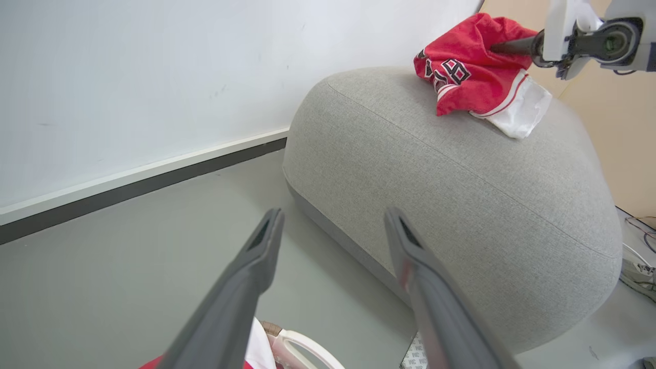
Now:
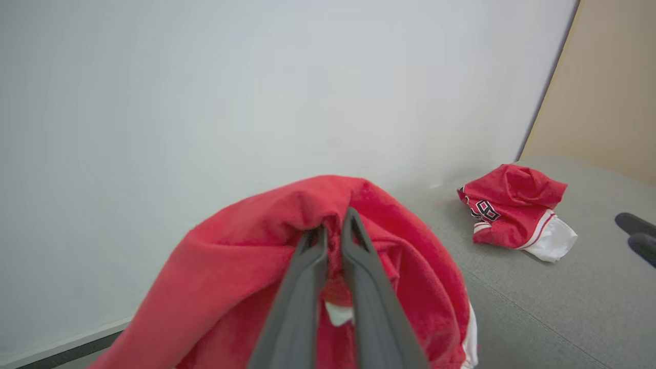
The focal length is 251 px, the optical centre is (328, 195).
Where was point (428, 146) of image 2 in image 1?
[369, 27]
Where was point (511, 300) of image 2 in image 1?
[481, 177]
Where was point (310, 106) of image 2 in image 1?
out of view
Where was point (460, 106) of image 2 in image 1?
out of view
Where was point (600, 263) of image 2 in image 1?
[558, 144]
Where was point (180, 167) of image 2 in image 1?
out of view
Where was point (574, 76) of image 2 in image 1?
out of view
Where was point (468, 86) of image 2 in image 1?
out of view
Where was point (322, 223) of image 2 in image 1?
moved
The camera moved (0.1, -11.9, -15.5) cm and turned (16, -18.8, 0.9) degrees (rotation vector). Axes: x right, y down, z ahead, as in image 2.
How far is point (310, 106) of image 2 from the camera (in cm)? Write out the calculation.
In image 1: out of view, so can't triangulate
Depth by eye ≈ 62.4 cm
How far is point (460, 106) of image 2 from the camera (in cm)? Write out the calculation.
In image 1: out of view, so can't triangulate
Depth by eye ≈ 96.4 cm
